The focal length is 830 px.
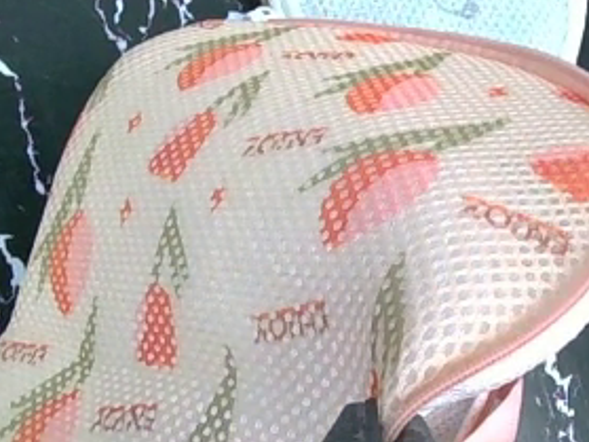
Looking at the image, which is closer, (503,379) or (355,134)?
(503,379)

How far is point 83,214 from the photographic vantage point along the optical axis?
225 millimetres

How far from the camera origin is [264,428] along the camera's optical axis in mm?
160

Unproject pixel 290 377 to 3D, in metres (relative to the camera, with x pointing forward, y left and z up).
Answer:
(0.160, 0.001, -0.031)

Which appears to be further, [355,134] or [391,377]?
[355,134]

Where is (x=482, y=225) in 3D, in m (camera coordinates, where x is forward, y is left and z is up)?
(0.150, -0.035, -0.001)

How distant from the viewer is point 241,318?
6.80 inches

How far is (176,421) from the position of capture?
6.93 inches

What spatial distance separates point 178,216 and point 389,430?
90 millimetres

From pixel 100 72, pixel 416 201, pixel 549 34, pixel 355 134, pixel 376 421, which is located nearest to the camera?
pixel 376 421

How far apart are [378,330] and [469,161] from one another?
0.132ft

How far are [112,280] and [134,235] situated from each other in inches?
0.49

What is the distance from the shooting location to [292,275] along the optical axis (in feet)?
0.546

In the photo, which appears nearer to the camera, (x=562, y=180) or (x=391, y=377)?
(x=391, y=377)

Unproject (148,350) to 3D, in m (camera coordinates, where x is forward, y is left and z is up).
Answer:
(0.191, 0.033, -0.030)

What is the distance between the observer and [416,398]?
128 millimetres

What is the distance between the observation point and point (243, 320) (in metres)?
0.172

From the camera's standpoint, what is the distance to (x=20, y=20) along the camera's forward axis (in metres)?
0.324

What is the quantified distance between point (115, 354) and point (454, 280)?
0.304 feet

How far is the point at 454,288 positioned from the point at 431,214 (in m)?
0.018

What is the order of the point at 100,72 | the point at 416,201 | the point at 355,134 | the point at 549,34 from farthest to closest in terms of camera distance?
1. the point at 549,34
2. the point at 100,72
3. the point at 355,134
4. the point at 416,201

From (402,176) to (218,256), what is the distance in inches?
1.78

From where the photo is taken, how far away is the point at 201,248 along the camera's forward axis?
18.7cm
